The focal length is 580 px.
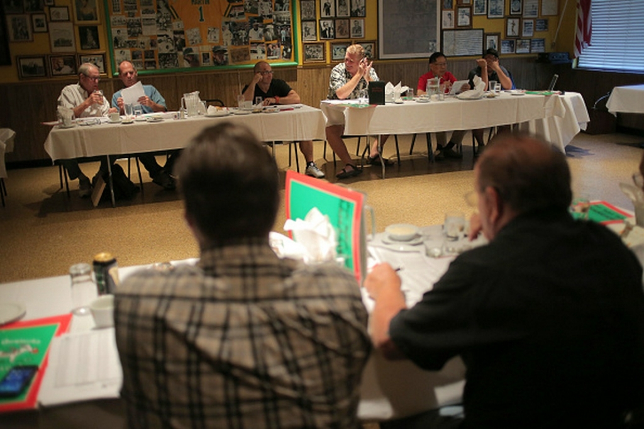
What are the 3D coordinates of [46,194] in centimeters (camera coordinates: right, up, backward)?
(-283, 20, -594)

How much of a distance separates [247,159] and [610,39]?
8.84 m

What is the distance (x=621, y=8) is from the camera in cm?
816

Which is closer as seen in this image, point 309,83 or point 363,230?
point 363,230

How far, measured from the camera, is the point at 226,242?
1.07m

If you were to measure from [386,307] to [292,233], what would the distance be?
24.6 inches

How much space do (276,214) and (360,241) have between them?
58cm

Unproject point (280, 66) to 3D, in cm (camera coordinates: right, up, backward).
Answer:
(-59, 209, -815)

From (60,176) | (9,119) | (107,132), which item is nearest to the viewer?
(107,132)

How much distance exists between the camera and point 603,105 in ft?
26.7

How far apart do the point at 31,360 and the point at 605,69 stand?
8.88 metres

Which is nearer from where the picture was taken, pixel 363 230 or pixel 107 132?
pixel 363 230

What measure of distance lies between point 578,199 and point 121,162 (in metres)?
6.50

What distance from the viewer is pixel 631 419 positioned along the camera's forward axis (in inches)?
51.9

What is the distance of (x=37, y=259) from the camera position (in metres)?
4.11

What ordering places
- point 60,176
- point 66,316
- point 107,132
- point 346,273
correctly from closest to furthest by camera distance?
1. point 346,273
2. point 66,316
3. point 107,132
4. point 60,176

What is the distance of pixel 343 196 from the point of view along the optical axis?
1.69m

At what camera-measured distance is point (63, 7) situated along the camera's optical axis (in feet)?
23.5

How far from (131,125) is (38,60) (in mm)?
3101

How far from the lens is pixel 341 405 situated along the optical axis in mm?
1106

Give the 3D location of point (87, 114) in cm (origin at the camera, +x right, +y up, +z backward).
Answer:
(-232, 99, -573)

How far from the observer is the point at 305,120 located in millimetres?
5535
